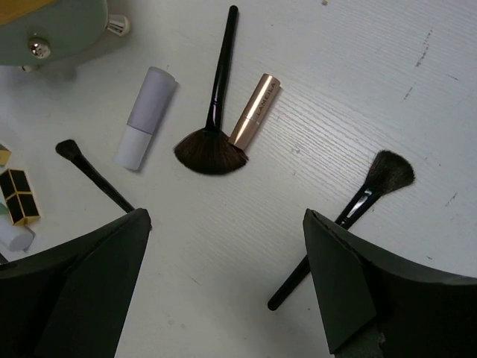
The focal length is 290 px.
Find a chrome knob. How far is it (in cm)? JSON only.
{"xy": [39, 46], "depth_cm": 32.8}
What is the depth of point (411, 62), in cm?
27.4
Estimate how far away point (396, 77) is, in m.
0.277
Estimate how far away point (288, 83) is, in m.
0.306
